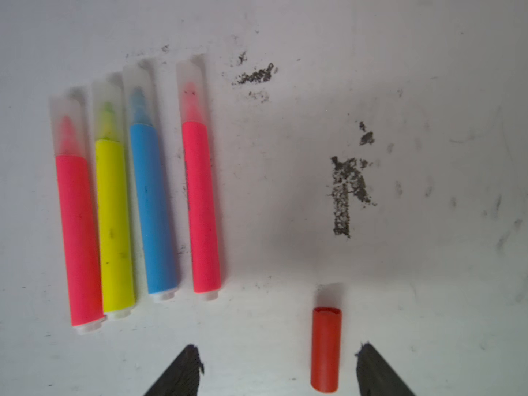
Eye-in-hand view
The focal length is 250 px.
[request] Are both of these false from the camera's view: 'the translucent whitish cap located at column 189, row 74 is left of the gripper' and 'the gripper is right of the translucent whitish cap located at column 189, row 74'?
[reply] no
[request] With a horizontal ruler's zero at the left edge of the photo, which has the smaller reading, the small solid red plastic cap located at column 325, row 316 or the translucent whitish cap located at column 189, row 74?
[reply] the translucent whitish cap
